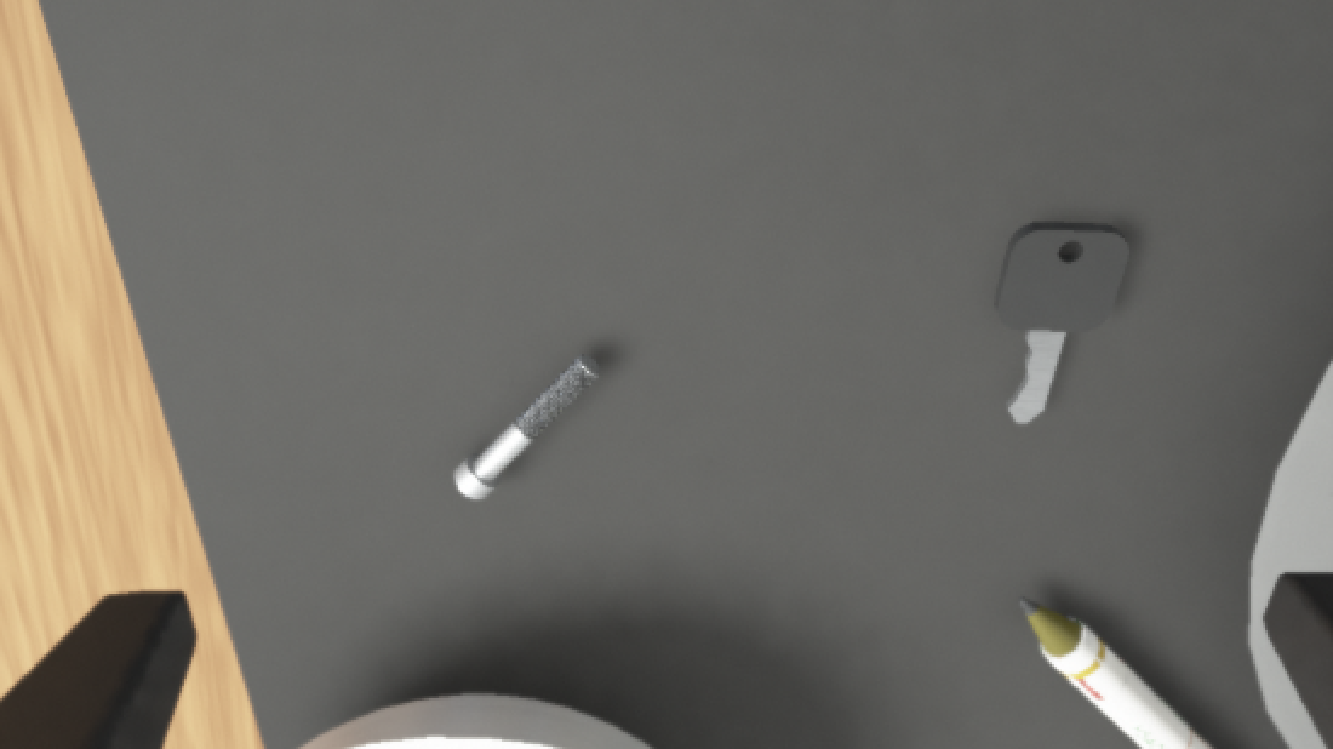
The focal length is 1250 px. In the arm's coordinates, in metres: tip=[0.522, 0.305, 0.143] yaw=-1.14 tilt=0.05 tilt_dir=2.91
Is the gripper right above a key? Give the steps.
Key: at (1055, 296)
Going straight down, the gripper lands at: (705, 164)
Offset right in the picture ≈ 0.059 m
Offset up in the picture ≈ -0.023 m
Picture right, in the arm's axes = (cos(yaw), sin(yaw)) = (cos(-1.14), sin(-1.14)) = (0.418, -0.909)
Picture up, in the arm's axes = (-sin(yaw), cos(yaw)) = (0.909, 0.418)
Move = offset right × picture right + offset up × picture up = 0.059 × (0.418, -0.909) + (-0.023) × (0.909, 0.418) = (0.004, -0.063) m
Target = tip + move = (0.522, 0.305) + (0.004, -0.063) = (0.526, 0.242) m
Distance to move = √(0.004² + (-0.063)²) = 0.063 m
Lined up (within 0.02 m)? 0.063 ≥ 0.02, so no
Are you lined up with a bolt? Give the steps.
Bolt: at (524, 430)
Going straight down, the gripper lands at: (705, 164)
Offset right in the picture ≈ -0.031 m
Offset up in the picture ≈ -0.049 m
Picture right, in the arm's axes = (cos(yaw), sin(yaw)) = (cos(-1.14), sin(-1.14)) = (0.418, -0.909)
Picture up, in the arm's axes = (-sin(yaw), cos(yaw)) = (0.909, 0.418)
Move = offset right × picture right + offset up × picture up = -0.031 × (0.418, -0.909) + (-0.049) × (0.909, 0.418) = (-0.057, 0.008) m
Target = tip + move = (0.522, 0.305) + (-0.057, 0.008) = (0.465, 0.313) m
Distance to move = √((-0.057)² + 0.008²) = 0.058 m
Lined up (within 0.02 m)? 0.058 ≥ 0.02, so no
